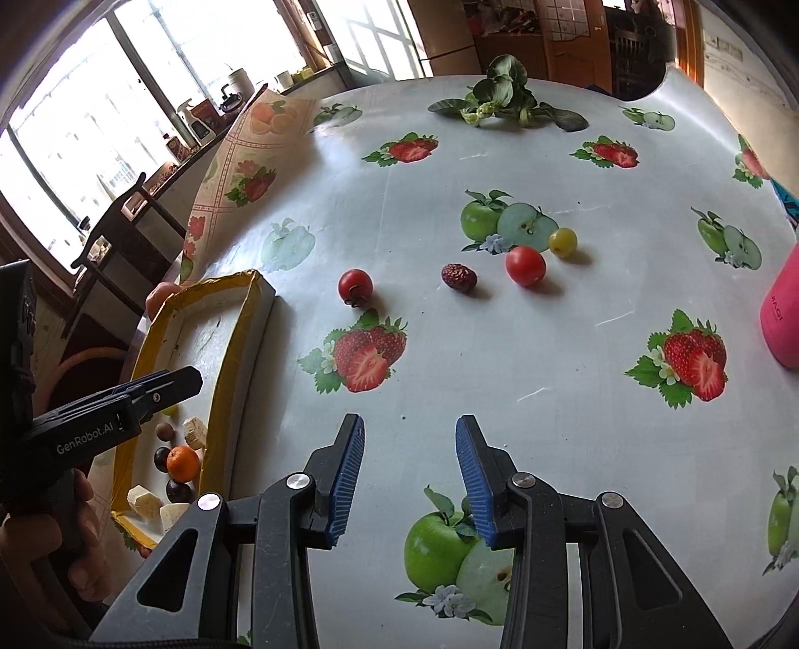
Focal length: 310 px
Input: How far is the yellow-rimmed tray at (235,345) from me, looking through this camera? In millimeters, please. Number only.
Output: 238
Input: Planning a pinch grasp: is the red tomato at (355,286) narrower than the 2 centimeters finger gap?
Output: nope
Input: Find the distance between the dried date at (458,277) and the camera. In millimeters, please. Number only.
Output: 227
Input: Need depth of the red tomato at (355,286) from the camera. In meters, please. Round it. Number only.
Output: 0.24
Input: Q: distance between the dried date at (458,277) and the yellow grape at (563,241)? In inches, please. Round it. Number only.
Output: 4
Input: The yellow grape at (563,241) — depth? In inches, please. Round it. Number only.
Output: 8
